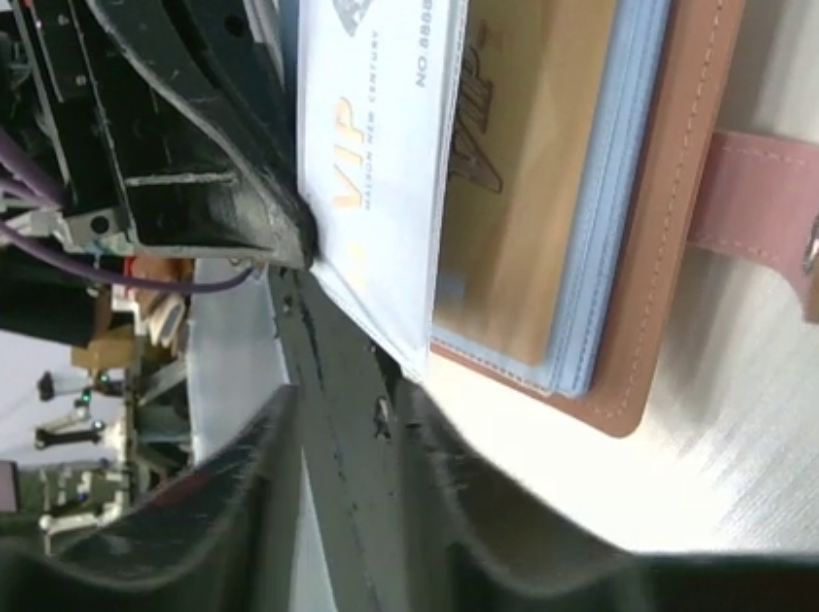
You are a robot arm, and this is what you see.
Does a move to the right take the gripper toward the gold card near (x=526, y=154)? Yes or no?
=> Yes
Please state how far the white card near (x=380, y=115) has to travel left/right, up/down and forward/back, in directions relative to the camera, to get to the gold card near (x=526, y=154). I need it in centimetres. Round it. Positive means right and up and forward.
=> 3, -1, 0
